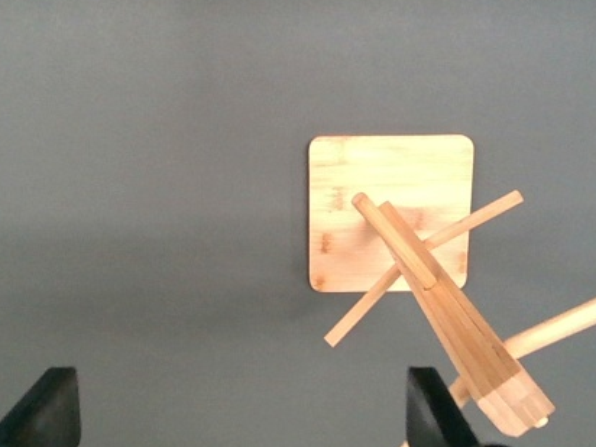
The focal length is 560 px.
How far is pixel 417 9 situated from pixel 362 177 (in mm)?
171

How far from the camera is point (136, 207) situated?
0.573 metres

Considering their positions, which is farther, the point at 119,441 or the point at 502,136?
the point at 119,441

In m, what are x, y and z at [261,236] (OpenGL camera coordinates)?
(-0.039, -0.013, -0.585)

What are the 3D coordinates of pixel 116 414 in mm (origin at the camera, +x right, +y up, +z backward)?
(-205, -214, -631)

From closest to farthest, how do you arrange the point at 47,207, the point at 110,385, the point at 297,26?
the point at 297,26 < the point at 47,207 < the point at 110,385

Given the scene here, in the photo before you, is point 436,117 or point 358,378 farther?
point 358,378

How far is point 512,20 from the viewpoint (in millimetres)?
540

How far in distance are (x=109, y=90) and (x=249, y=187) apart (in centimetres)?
17.1

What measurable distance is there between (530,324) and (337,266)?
22.1cm

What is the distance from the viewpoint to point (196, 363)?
61.8 centimetres

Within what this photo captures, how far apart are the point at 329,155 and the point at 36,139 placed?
0.976 feet

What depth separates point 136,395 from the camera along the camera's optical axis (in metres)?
0.625

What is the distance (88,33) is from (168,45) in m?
0.079

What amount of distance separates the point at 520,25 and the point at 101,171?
17.32 inches

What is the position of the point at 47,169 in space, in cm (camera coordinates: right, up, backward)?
(-25.9, 5.5, -56.0)

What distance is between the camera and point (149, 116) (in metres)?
0.551

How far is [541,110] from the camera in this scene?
563 millimetres

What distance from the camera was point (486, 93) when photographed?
0.556 meters

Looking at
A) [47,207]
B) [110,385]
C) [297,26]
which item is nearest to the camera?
[297,26]

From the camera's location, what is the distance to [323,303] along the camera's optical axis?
1.987ft

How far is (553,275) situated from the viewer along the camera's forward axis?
1.992ft

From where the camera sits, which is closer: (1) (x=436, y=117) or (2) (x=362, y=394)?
(1) (x=436, y=117)
